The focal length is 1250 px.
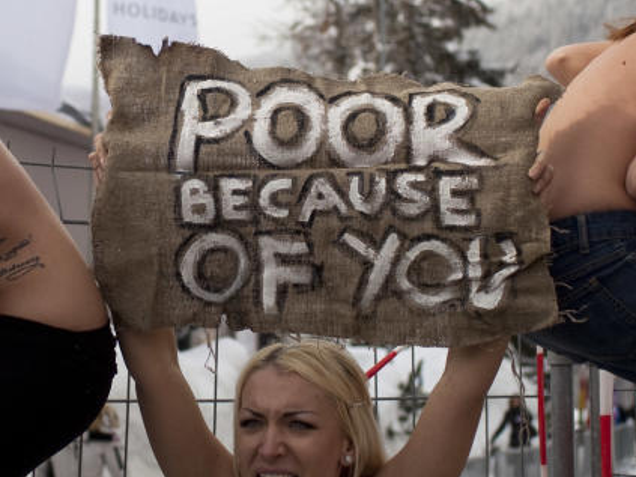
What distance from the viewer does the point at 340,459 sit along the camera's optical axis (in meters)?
2.67

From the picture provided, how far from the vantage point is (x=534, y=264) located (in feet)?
8.35

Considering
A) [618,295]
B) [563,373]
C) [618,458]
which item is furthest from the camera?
[618,458]

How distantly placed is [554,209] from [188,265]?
775 millimetres

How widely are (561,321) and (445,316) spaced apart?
24 cm

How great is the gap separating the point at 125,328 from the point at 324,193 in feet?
1.66

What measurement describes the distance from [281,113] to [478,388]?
0.71m

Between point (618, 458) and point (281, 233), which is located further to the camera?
point (618, 458)

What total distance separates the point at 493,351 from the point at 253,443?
1.76 feet

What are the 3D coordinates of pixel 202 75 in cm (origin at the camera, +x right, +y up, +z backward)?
(-26, 36, -272)

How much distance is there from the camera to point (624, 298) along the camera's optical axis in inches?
100

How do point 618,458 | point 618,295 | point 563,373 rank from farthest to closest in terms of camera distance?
point 618,458, point 563,373, point 618,295

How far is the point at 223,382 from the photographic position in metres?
10.1

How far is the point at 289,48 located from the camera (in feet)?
98.9

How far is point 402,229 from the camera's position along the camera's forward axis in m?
2.61

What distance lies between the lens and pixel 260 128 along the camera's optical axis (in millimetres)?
2655

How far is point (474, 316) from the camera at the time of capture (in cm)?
257

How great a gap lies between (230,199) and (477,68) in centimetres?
2294

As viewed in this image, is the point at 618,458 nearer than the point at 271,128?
No

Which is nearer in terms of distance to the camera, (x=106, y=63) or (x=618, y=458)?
(x=106, y=63)

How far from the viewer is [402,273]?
103 inches

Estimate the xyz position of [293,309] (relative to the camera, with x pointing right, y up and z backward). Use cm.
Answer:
(-5, -15, -263)

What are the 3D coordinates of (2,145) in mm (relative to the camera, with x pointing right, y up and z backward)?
(-637, 188, -2491)
